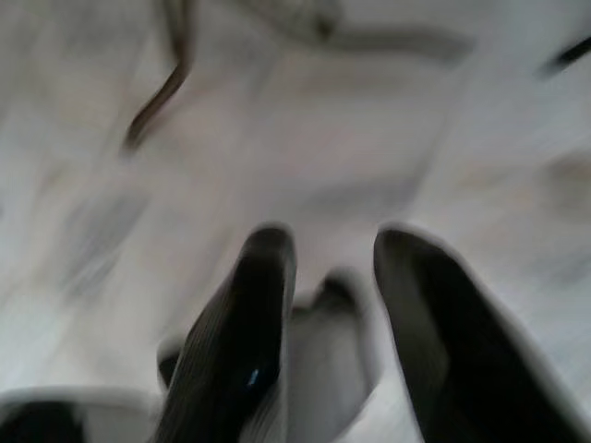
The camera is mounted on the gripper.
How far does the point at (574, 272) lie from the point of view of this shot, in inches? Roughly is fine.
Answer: 21 inches
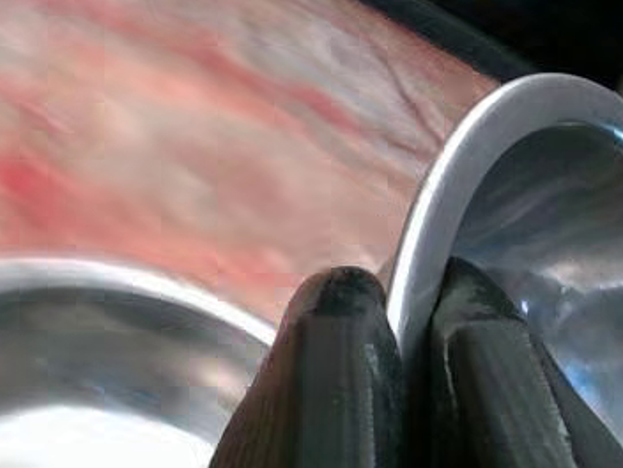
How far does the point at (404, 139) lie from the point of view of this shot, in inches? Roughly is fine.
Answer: 22 inches
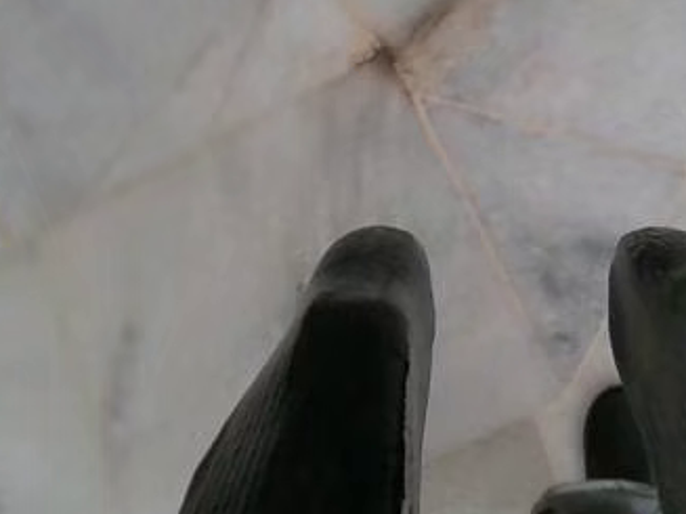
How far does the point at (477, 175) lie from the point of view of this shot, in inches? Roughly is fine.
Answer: 26 inches
